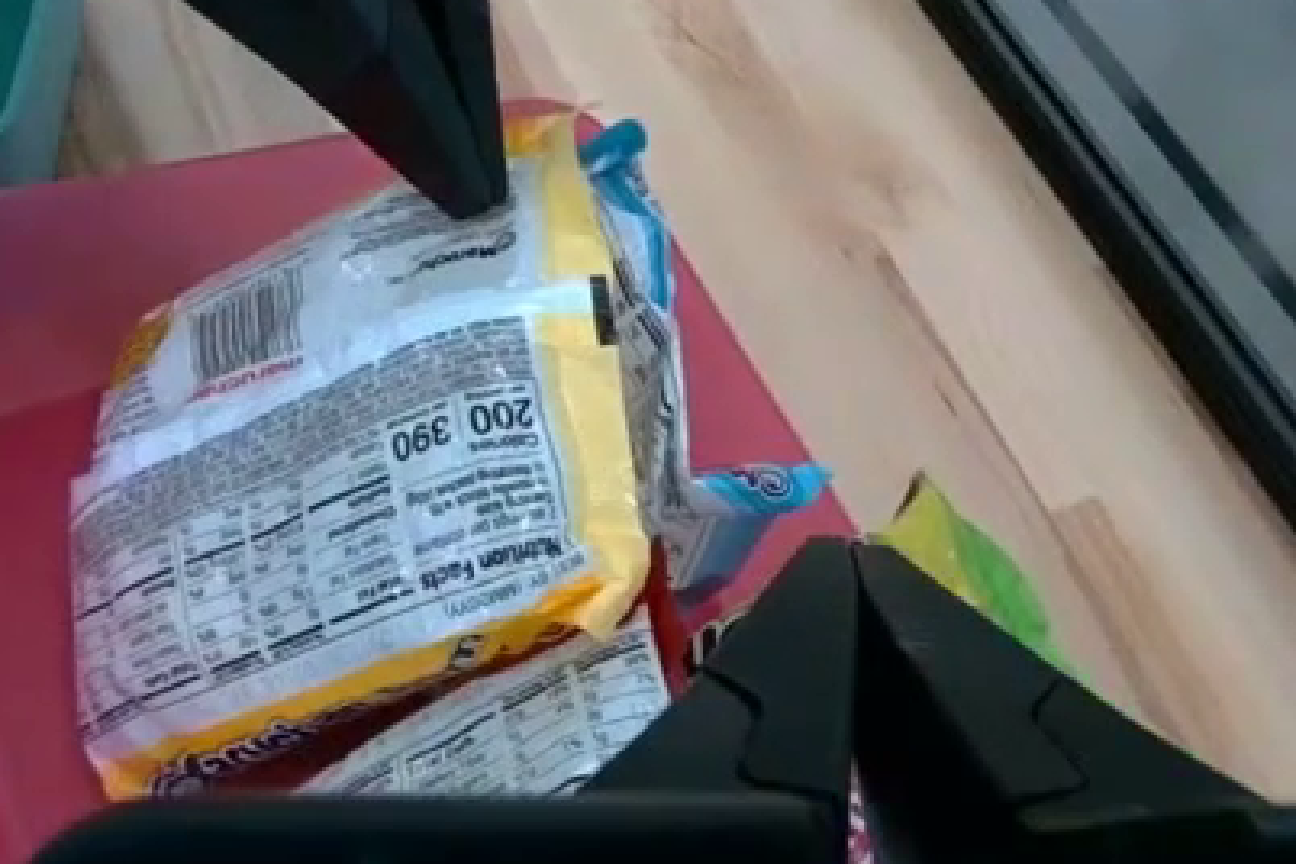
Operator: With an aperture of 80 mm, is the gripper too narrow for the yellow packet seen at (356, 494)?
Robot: yes
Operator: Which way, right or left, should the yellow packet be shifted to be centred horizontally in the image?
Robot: right
